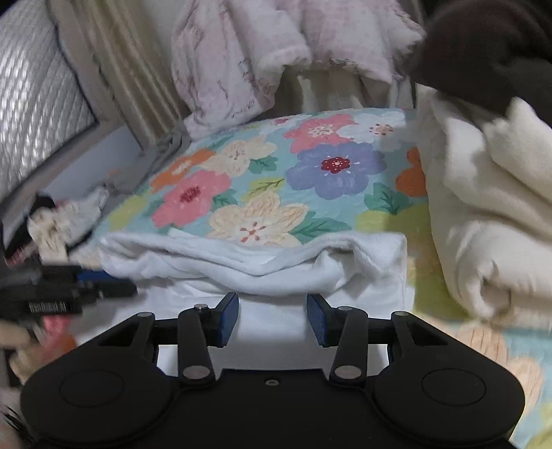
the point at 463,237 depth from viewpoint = 13.6 cm
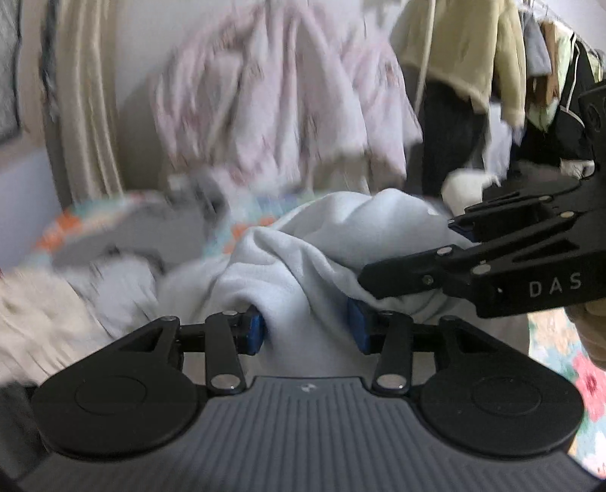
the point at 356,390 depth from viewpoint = 5.9 cm
